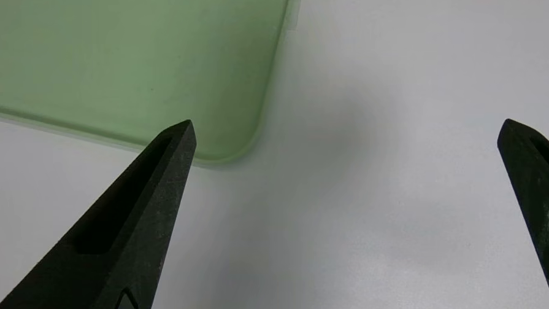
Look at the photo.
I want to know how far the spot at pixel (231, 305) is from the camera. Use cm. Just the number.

27.3

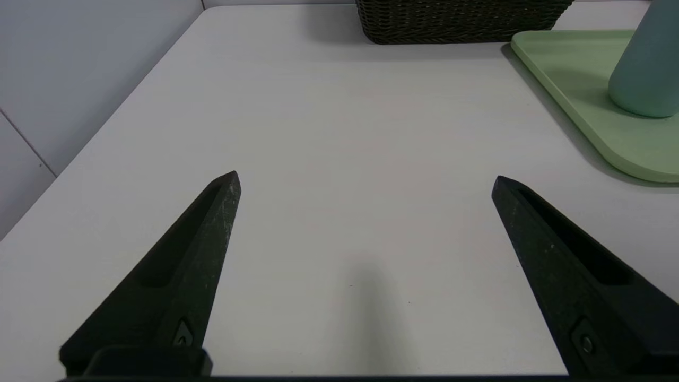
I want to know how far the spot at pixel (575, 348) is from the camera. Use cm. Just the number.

8.0

